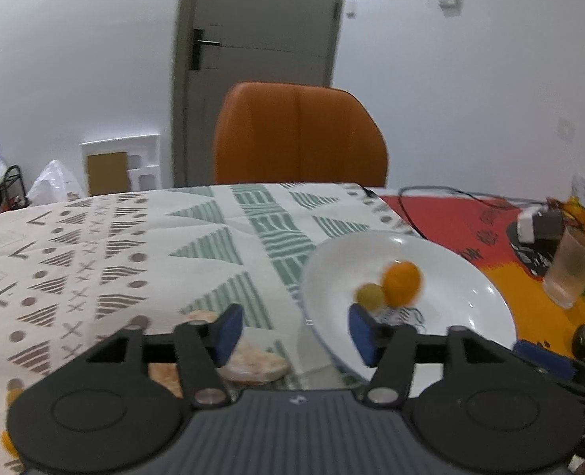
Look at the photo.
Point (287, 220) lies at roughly 38.5 cm from the camera.
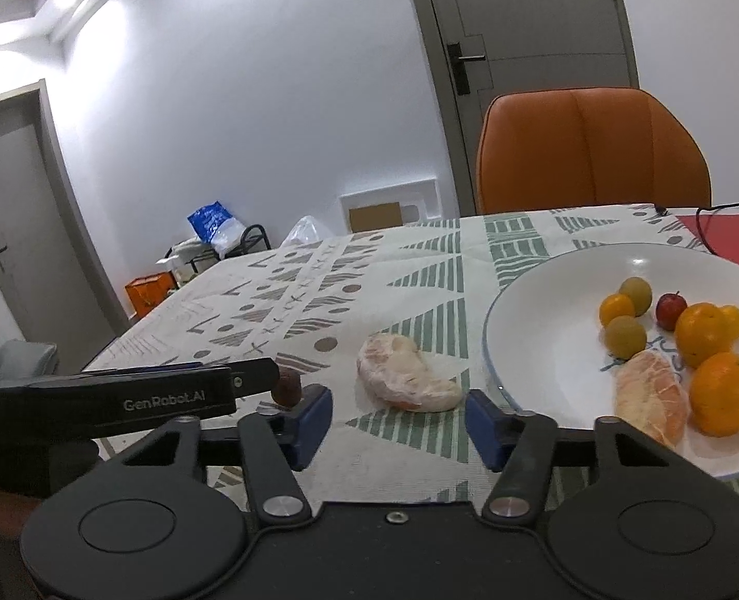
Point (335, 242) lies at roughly 53.6 cm from the camera.
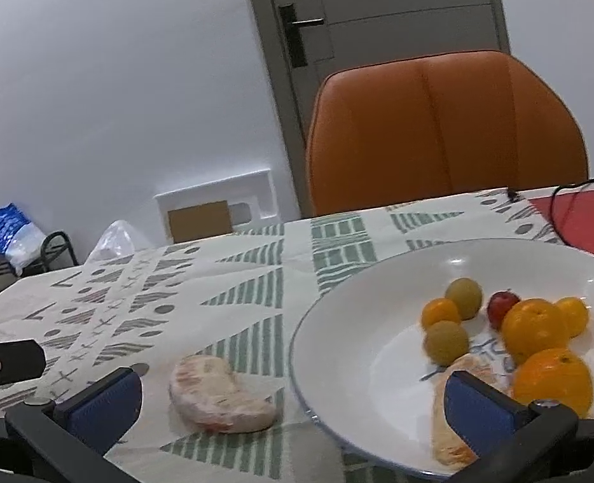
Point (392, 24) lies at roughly 154.0 cm from the camera.
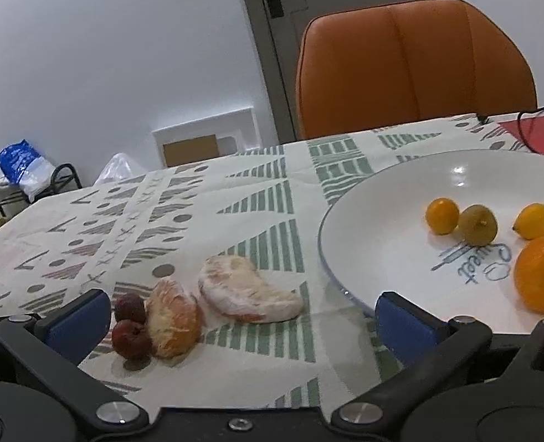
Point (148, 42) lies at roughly 160.8 cm from the camera.
